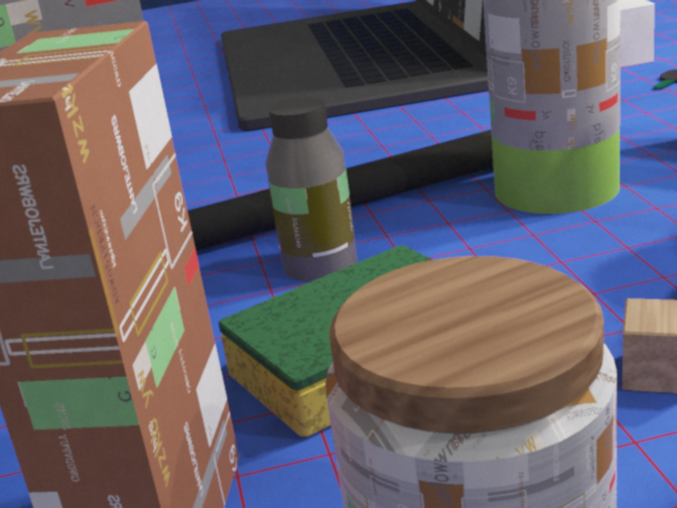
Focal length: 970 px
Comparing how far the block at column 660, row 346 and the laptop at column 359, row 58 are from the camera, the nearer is the block.
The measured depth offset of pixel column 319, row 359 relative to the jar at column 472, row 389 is 150 mm.
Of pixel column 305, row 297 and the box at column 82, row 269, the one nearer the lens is the box at column 82, row 269.
